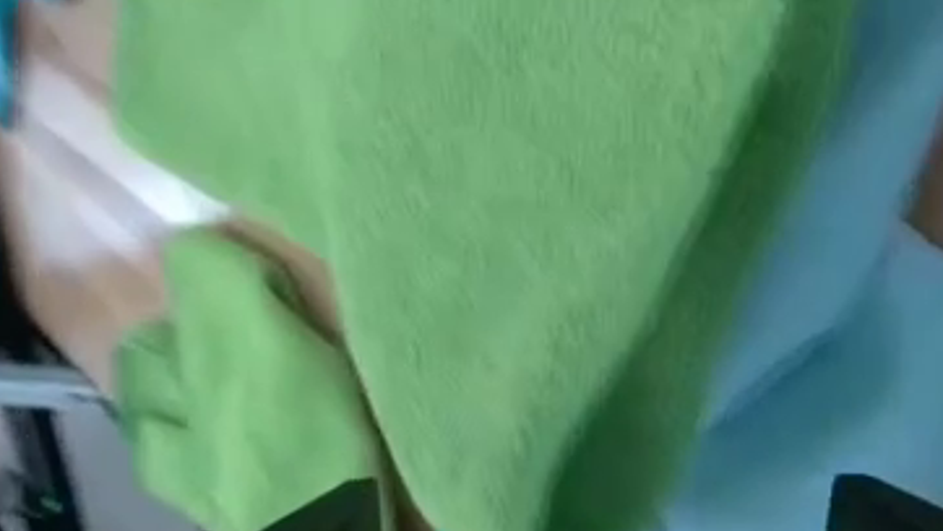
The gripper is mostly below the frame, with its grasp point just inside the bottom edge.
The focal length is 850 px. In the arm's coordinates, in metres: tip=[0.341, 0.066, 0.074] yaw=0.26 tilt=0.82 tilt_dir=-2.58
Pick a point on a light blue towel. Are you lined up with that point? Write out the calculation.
Light blue towel: at (858, 389)
Spot straight below the gripper: (775, 383)
Error right in the image ≈ 0.007 m
Error up in the image ≈ -0.003 m
Image right, in the arm's axes = (cos(yaw), sin(yaw)) = (cos(0.26), sin(0.26)) = (0.966, 0.257)
Image up, in the arm's axes = (-sin(yaw), cos(yaw)) = (-0.257, 0.966)
Move = error right · image right + error up · image up = 0.007 · (0.966, 0.257) + (-0.003) · (-0.257, 0.966) = (0.008, -0.001) m
New position = tip + move = (0.341, 0.066) + (0.008, -0.001) = (0.349, 0.065) m
Distance to move = √(0.008² + (-0.001)²) = 0.008 m
Lined up (within 0.02 m)? 0.008 < 0.02, so yes
